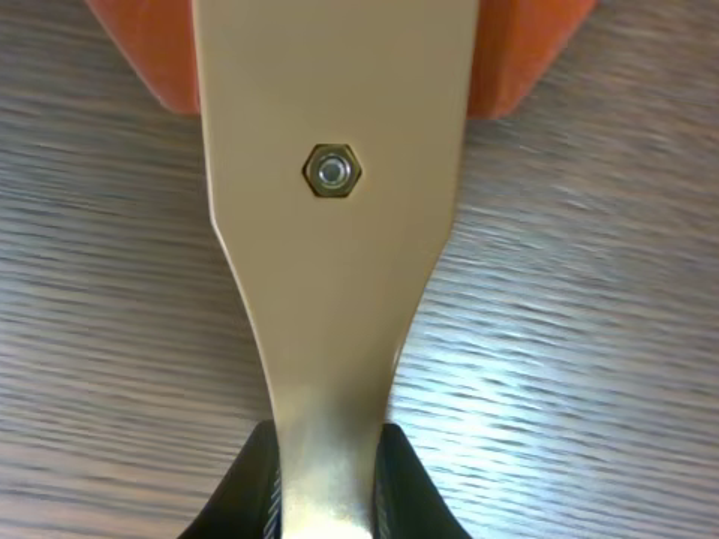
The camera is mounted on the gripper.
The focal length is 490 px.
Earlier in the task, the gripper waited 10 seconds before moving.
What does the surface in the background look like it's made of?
Wood, or something wood-look
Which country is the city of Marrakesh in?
Marrakesh is in Morocco.
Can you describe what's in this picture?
A flat tan piece with a hex nut in it extends over a streaky brown wood-look surface, with orange-red parts at the top and dark pieces at the bottom.
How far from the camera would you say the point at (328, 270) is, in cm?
6.9 centimetres
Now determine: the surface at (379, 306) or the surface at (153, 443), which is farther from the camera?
the surface at (153, 443)
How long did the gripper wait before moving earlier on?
It waited 10 seconds.
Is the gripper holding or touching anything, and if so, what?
Unclear; a flat tan piece runs between the dark parts at the bottom
